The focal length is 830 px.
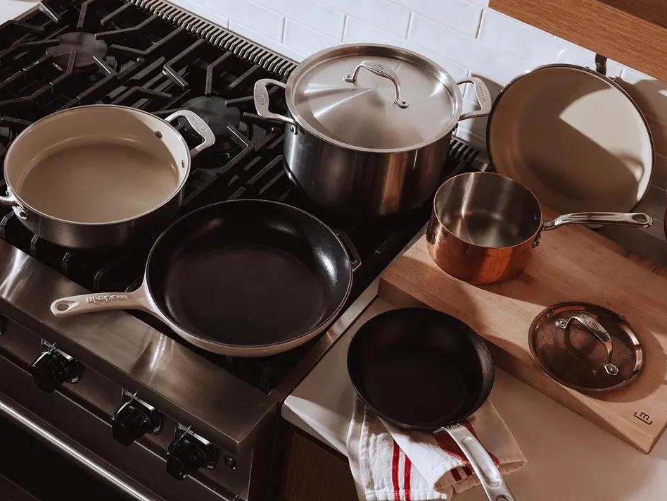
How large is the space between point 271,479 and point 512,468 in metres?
0.36

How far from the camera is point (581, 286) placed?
119 cm

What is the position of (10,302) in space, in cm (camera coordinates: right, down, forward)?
(-43, 7, 111)

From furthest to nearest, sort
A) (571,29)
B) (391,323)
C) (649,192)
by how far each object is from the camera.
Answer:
(649,192) → (391,323) → (571,29)

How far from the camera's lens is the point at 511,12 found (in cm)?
96

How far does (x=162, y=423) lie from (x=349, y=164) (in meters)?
0.43

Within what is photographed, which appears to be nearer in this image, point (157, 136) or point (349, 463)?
point (349, 463)

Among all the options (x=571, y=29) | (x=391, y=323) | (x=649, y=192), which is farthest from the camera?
(x=649, y=192)

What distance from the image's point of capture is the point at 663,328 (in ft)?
3.76

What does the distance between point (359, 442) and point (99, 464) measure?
47 cm

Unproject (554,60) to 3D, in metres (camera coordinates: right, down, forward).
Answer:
(0.35, -0.30, 1.30)

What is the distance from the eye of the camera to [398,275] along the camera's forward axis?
3.85 feet

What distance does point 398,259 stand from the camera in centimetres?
120

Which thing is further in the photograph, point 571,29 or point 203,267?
point 203,267

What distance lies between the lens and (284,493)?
122cm

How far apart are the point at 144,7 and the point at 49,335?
782mm

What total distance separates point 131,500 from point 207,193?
0.48m

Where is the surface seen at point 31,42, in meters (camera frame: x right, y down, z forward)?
(-0.54, -0.37, 1.48)

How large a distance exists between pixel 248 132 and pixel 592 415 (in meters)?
0.70

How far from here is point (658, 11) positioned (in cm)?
88

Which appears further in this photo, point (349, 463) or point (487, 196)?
point (487, 196)

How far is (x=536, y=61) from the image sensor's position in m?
1.31

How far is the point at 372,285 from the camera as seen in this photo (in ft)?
3.94
